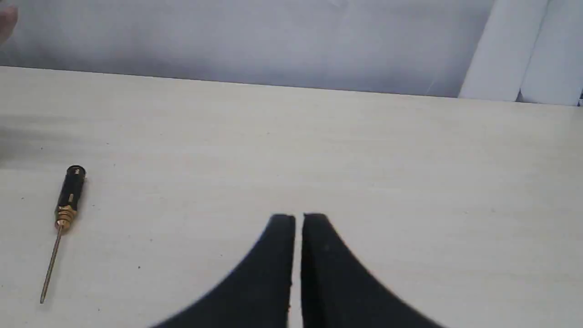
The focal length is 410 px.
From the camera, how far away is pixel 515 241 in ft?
1.306

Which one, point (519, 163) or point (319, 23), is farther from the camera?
point (319, 23)

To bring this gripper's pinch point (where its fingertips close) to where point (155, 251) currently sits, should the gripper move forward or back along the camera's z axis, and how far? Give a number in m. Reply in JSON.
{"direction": "forward", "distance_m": 0.234}

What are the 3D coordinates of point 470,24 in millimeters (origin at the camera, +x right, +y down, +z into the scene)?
(285, -207, 655)

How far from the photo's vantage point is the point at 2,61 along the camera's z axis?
0.699 m

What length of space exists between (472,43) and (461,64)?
0.038 meters

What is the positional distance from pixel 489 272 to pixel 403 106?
344mm

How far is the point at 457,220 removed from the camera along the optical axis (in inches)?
16.48

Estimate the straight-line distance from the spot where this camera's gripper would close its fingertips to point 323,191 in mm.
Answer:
327

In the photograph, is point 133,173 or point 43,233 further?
point 133,173

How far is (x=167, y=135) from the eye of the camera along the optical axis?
0.523 metres

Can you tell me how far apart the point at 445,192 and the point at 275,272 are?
0.417 m

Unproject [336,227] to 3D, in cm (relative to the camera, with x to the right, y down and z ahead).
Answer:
(4.3, 7.1, 39.7)

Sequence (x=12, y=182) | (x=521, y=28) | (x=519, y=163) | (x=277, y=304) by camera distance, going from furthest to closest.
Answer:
(x=521, y=28) → (x=519, y=163) → (x=12, y=182) → (x=277, y=304)

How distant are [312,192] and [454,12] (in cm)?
41.0

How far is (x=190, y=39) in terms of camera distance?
0.681m

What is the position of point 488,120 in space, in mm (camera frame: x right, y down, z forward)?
(304, -52, 633)

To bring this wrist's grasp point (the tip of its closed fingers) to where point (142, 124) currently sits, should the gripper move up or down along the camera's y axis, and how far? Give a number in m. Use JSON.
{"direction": "up", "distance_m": 0.066}

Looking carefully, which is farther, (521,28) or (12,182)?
(521,28)

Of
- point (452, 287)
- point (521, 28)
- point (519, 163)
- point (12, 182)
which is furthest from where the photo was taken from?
point (521, 28)

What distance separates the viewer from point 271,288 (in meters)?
0.075

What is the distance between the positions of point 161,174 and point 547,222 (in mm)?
413

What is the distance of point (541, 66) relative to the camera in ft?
2.157

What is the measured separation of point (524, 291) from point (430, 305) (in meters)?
0.089

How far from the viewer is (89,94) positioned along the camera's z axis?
0.611 metres

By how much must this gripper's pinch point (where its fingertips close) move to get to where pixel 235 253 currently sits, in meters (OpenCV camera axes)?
(-0.052, 0.061, 0.238)

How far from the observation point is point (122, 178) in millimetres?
440
